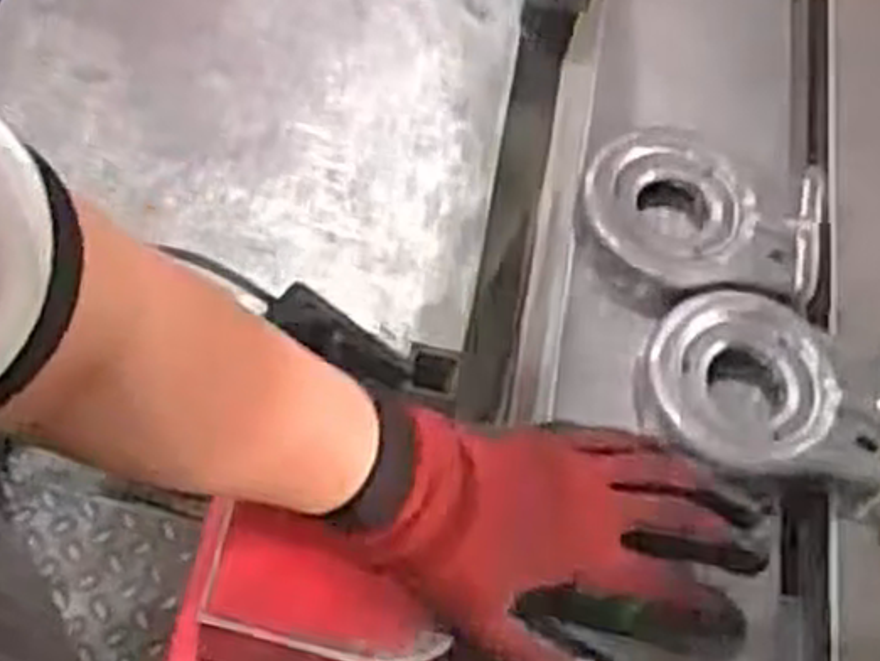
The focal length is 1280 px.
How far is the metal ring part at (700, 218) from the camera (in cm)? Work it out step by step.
Opposite edges: (579, 200), (821, 228)
Real size ≈ 13.1 cm
Size in pixels = sqrt((821 - 579)^2 + (228 - 200)^2) = 244 px
Depth = focal length * real size / size in pixels = 1280 * 13.1 / 244 = 68.7 cm
